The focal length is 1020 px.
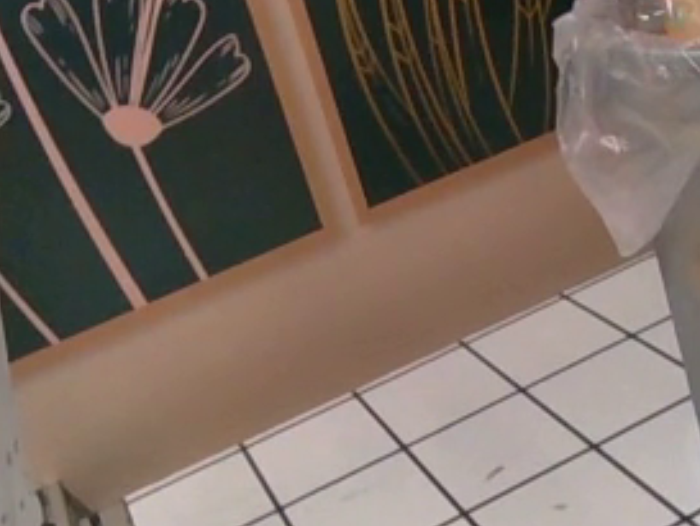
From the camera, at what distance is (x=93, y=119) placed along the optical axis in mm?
775

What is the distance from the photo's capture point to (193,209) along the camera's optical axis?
81.8 centimetres

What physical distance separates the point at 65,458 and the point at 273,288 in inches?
8.64

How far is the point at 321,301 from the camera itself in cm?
87.6

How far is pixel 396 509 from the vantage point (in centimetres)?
66.3

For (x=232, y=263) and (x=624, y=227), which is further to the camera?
(x=232, y=263)

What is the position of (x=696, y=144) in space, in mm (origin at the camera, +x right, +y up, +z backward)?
(149, 50, -433)

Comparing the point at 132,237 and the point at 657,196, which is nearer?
the point at 657,196

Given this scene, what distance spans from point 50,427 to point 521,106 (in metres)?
0.482

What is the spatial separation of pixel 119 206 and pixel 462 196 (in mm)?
294

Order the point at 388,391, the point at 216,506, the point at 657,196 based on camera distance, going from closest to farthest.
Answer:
the point at 657,196, the point at 216,506, the point at 388,391

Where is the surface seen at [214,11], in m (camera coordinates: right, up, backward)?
(-0.100, 0.185, -0.787)

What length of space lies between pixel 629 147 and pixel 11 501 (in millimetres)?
323

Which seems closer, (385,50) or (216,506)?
(216,506)

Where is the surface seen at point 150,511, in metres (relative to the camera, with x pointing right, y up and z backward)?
(-0.150, -0.187, -0.756)

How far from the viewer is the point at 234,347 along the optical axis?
859mm

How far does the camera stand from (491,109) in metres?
0.889

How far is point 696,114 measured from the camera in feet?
1.390

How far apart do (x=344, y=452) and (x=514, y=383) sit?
0.139m

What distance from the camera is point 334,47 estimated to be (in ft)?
2.717

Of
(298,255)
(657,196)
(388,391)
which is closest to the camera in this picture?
(657,196)

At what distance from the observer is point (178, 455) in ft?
2.836

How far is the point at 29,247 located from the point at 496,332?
373mm
